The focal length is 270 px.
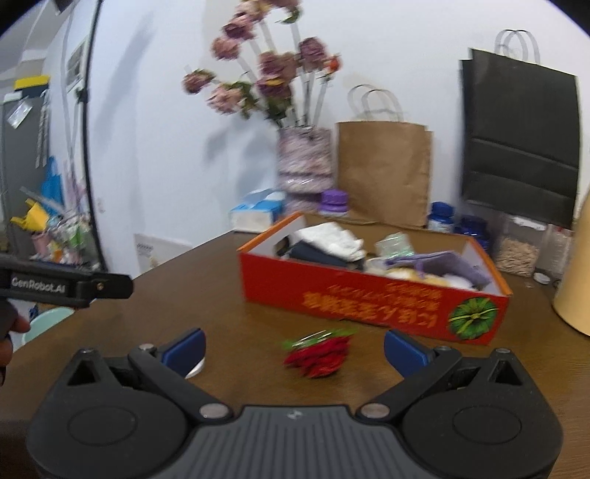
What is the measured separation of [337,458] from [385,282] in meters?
0.25

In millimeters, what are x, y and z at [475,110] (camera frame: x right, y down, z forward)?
(331, -287, 364)

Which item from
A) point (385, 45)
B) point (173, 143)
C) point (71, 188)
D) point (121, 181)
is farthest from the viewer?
point (71, 188)

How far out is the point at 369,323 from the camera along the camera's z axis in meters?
0.31

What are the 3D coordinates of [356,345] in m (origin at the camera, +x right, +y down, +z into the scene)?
(0.065, 0.085, 0.279)

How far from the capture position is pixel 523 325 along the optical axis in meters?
0.29

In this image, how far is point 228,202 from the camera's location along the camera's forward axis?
2.726ft

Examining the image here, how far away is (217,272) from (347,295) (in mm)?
235

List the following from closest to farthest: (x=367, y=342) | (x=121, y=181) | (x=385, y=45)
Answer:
(x=367, y=342), (x=385, y=45), (x=121, y=181)

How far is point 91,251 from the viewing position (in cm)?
136.1

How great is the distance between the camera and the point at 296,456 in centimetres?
4.2

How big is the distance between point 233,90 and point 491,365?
1.945ft

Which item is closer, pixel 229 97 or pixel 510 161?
pixel 510 161

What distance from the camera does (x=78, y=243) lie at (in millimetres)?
1214

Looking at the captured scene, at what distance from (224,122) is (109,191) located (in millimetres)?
864

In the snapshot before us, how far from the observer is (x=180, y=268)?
455 mm

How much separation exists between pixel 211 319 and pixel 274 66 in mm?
439

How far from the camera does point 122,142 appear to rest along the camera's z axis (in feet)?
3.19

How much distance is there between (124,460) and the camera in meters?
0.03

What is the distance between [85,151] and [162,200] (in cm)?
42.2

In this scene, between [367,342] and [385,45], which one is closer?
[367,342]

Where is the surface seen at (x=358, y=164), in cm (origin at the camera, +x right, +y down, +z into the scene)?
(13.4, -21.9, 55.5)

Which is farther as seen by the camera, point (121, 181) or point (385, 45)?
point (121, 181)
